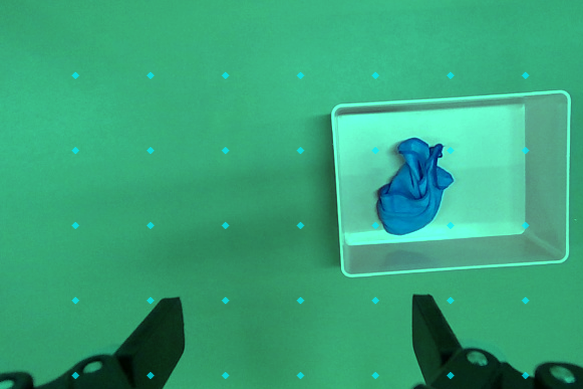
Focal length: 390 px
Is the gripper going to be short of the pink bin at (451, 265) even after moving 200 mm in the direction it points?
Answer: yes
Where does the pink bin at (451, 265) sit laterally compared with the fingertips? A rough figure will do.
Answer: right 196 mm
